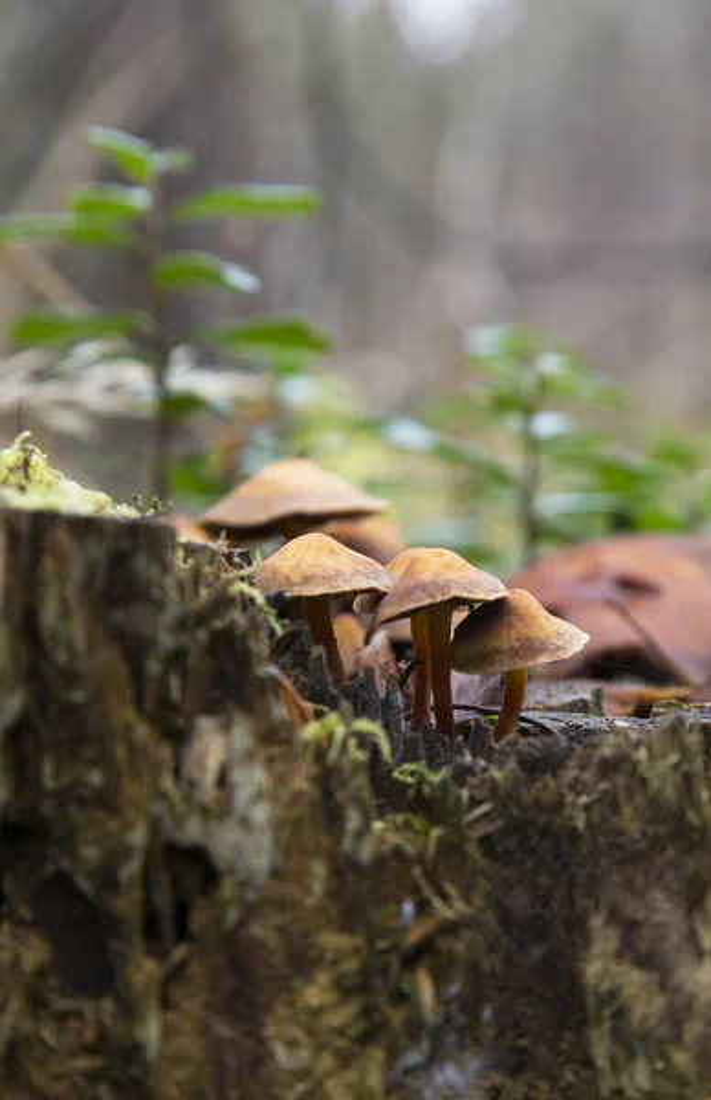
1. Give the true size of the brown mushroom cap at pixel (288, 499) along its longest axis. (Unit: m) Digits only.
0.04
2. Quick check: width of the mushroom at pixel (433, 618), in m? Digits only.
0.03
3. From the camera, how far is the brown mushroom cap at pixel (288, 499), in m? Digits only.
0.40
